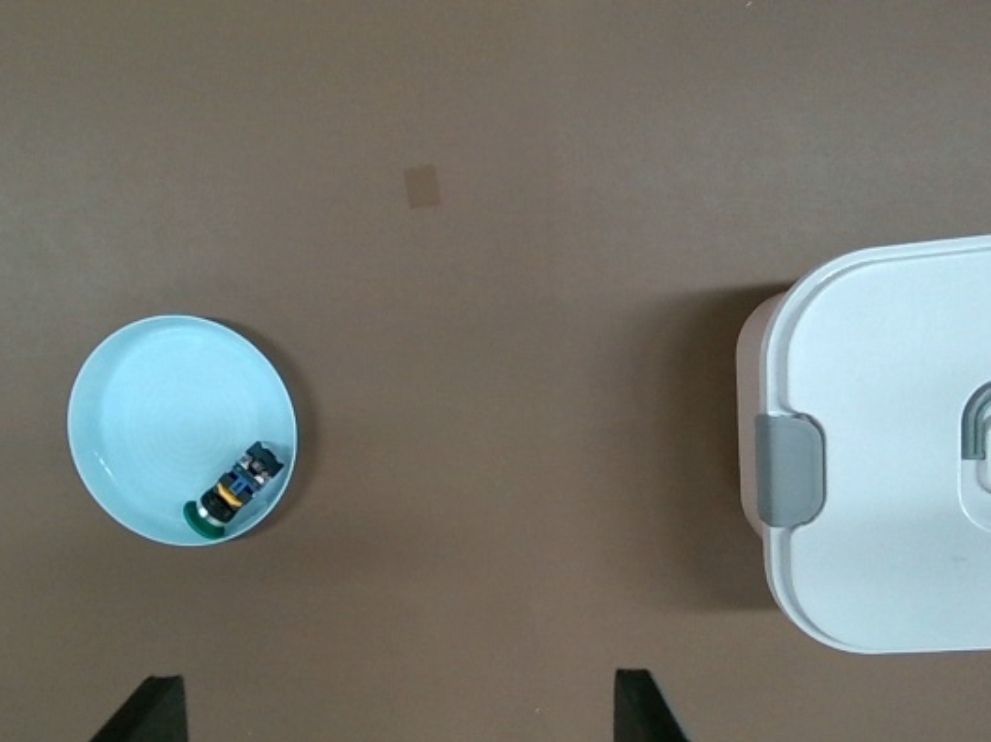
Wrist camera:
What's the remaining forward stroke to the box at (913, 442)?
239 mm.

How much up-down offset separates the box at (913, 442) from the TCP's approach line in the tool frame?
Up: 25 mm.

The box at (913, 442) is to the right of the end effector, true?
Yes.

